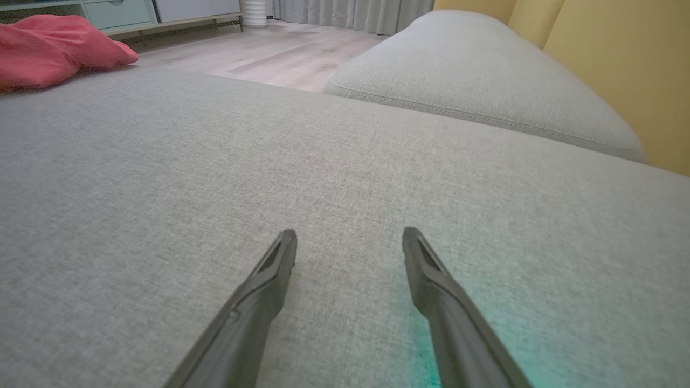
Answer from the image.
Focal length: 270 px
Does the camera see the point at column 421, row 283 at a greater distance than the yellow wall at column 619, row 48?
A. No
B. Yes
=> A
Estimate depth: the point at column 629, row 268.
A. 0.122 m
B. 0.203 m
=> A
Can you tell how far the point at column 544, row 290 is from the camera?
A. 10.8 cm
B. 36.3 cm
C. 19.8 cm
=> A
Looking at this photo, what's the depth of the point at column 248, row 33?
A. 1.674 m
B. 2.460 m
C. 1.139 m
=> B
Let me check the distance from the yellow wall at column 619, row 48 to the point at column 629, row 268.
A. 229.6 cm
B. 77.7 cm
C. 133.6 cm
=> B
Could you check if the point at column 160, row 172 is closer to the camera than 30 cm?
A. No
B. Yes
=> B
